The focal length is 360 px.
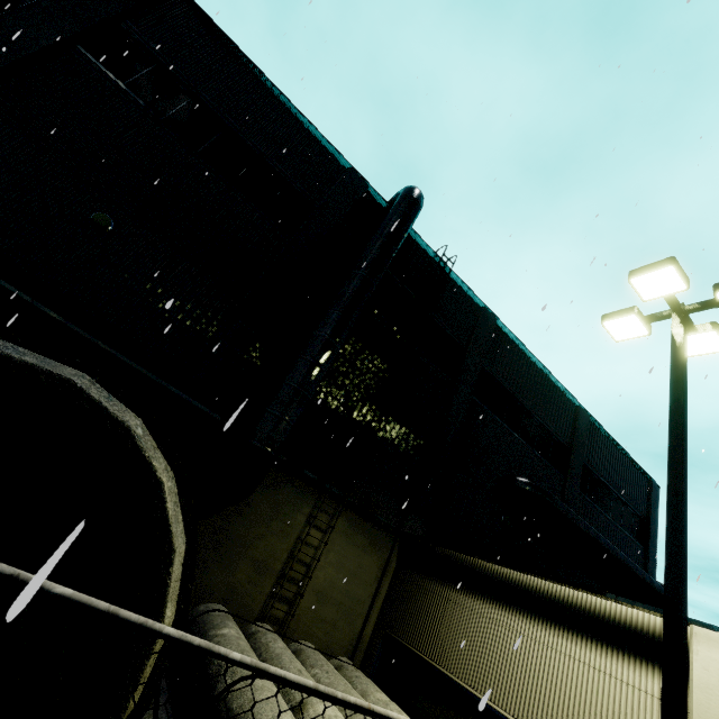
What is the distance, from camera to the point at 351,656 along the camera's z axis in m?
9.85

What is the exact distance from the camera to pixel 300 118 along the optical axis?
12570mm

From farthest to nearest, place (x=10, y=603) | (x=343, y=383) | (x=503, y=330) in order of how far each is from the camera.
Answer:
(x=503, y=330)
(x=343, y=383)
(x=10, y=603)

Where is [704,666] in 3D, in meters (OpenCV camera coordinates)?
(4.94, 4.39, 5.14)

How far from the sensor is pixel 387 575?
10.7 m

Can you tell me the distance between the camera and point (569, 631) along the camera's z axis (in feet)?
22.1

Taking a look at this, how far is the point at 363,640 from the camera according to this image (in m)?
9.92

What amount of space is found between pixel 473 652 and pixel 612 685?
8.95 feet

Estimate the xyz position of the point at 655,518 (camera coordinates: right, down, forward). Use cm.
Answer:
(1685, 905, 2047)

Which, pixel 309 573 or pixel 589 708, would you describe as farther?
pixel 309 573

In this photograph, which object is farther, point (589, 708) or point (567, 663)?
point (567, 663)

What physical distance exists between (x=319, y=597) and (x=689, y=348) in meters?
10.5

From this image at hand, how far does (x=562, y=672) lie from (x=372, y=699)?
3483 millimetres

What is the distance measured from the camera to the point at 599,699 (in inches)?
232

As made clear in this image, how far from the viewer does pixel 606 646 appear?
6.23 metres

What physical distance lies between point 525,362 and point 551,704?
1308 centimetres

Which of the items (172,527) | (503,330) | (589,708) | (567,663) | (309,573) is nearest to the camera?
(172,527)

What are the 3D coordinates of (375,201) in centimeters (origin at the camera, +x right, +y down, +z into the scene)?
(63, -609, 1388)

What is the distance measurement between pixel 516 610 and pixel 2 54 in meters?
16.8

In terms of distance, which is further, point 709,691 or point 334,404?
point 334,404

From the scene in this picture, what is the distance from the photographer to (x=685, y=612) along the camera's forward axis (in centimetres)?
438

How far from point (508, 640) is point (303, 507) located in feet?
18.2

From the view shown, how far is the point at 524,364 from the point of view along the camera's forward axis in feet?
55.7
